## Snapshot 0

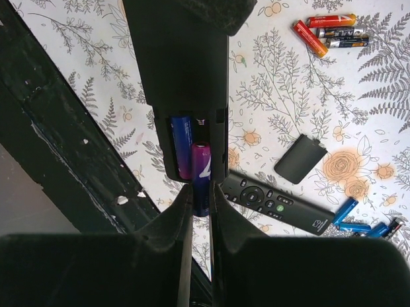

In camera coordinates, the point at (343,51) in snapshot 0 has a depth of 26.7 cm.
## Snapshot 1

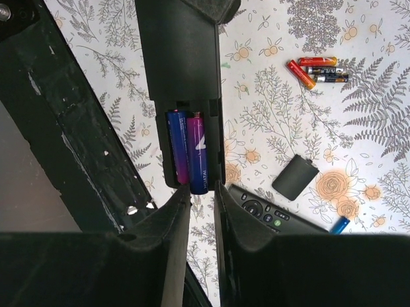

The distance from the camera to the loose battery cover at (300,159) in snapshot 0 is 31.0 cm.
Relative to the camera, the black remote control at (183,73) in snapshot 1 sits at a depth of 12.8 cm.
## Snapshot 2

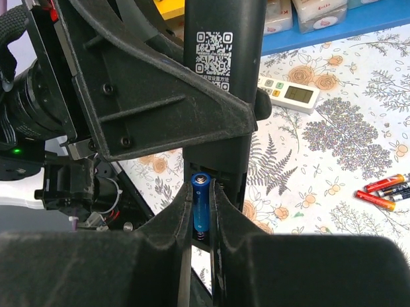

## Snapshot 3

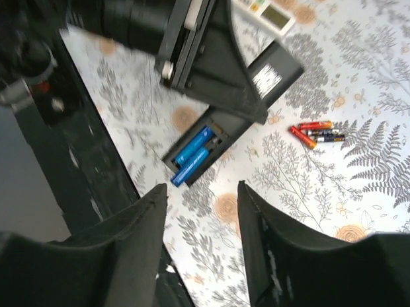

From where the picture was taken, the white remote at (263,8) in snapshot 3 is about 37.6 cm away.
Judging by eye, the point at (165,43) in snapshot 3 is 19.4 cm from the camera.
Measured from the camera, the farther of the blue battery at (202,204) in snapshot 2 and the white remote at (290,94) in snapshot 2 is the white remote.
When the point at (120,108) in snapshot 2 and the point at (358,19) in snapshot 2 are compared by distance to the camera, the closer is the point at (120,108) in snapshot 2.
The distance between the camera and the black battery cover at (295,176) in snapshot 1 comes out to 34.7 cm.
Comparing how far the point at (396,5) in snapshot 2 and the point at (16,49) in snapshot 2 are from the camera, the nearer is the point at (396,5) in snapshot 2.
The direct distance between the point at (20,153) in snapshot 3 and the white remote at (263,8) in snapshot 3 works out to 44.1 cm.
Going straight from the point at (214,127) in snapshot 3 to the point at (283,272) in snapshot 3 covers 17.9 cm.
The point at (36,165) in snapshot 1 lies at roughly 36.9 cm from the camera.
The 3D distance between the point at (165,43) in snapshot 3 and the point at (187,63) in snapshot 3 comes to 2.1 cm.
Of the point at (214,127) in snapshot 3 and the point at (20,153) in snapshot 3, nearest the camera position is the point at (214,127) in snapshot 3.
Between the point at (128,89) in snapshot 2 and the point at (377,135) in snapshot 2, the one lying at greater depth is the point at (377,135) in snapshot 2.
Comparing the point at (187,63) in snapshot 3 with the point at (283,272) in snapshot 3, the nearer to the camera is the point at (283,272) in snapshot 3.
